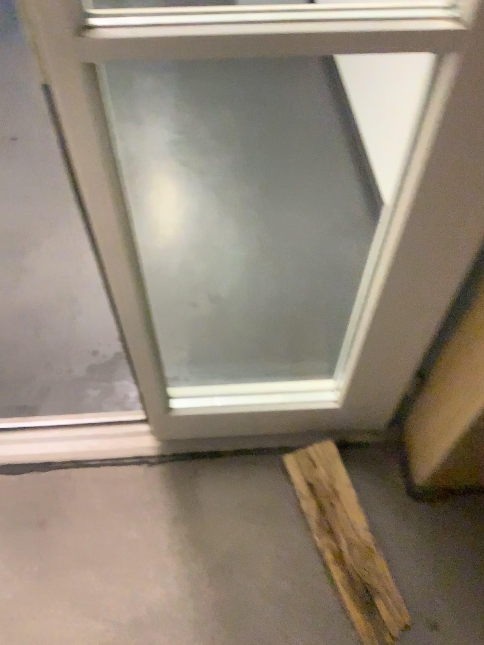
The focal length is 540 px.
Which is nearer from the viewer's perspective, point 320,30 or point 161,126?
point 320,30

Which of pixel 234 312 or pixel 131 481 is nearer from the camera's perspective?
pixel 131 481

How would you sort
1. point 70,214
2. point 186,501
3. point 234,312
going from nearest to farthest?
1. point 186,501
2. point 234,312
3. point 70,214

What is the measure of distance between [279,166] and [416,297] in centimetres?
111

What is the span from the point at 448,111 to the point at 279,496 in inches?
33.6

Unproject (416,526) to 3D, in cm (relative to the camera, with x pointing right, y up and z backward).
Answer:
(37, -44, -114)

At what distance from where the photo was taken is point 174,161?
186cm

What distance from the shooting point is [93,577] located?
1082 mm

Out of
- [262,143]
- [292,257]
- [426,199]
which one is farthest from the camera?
[262,143]

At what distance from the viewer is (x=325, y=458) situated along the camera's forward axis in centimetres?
116

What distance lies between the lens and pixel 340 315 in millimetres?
1444

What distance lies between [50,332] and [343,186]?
1030 mm

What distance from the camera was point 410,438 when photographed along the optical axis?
1.14 m

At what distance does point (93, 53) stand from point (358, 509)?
3.14 ft

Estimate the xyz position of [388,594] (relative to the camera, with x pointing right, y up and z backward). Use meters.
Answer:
(0.28, -0.54, -1.04)

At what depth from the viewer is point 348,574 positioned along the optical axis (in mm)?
1062

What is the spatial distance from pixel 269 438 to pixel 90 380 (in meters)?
0.49

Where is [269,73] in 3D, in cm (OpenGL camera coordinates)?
(12, 99, -221)

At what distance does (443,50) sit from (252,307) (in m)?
0.97

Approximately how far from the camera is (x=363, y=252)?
161 cm

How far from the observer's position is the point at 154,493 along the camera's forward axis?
1.18m

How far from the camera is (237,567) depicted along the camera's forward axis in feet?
3.58
